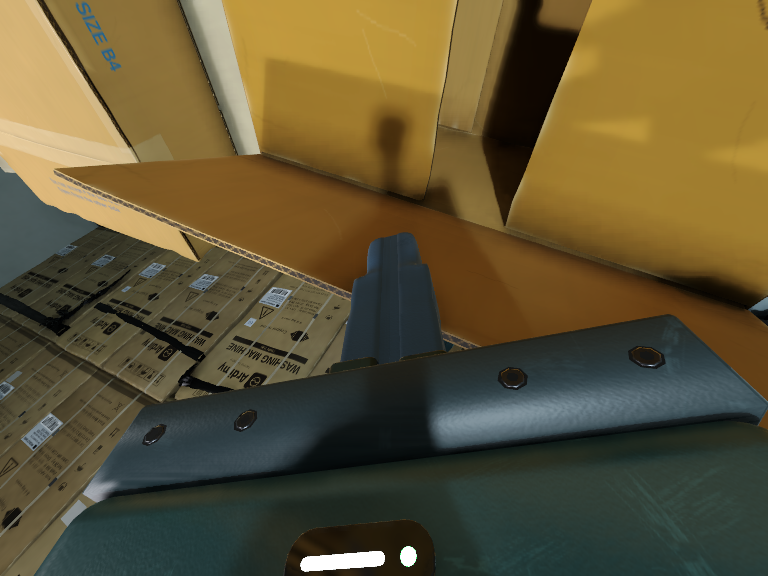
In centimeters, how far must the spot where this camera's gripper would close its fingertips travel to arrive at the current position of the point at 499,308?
5.5

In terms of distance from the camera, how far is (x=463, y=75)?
1.116 feet

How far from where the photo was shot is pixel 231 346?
1491 millimetres

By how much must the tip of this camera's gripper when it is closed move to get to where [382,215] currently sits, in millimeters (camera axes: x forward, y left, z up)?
(94, 7, 38)

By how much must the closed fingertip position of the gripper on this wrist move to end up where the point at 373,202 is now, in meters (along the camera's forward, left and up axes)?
(0.119, 0.014, 0.053)

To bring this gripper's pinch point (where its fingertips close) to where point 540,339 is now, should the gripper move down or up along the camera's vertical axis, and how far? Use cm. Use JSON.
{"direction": "down", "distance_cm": 2.4}

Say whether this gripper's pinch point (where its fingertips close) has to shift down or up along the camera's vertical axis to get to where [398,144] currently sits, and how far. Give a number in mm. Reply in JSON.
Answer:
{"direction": "up", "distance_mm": 98}

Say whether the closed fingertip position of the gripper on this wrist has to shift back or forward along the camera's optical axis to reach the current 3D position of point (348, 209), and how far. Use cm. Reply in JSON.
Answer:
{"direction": "forward", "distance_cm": 8.9}

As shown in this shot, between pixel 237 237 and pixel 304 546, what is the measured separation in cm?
14.8

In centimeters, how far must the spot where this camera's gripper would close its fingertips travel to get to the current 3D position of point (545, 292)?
9.2

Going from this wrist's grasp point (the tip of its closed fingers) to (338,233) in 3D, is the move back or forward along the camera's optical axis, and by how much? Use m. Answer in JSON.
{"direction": "forward", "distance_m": 0.046}

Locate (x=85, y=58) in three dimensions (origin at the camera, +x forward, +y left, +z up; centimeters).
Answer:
(36.1, 31.7, 24.4)

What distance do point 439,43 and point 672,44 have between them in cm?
11.8

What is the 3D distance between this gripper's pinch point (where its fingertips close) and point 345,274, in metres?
0.025

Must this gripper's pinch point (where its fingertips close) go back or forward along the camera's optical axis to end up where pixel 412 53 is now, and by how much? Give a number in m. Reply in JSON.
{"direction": "forward", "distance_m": 0.065}

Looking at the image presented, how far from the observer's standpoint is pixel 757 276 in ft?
0.717

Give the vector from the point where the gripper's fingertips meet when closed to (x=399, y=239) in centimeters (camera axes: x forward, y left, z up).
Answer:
(-1.3, -0.1, 0.5)

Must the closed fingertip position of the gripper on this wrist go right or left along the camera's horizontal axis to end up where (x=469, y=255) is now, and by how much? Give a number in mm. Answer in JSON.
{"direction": "right", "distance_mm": 48}

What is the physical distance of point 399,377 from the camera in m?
0.064

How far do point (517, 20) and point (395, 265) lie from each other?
0.304 metres
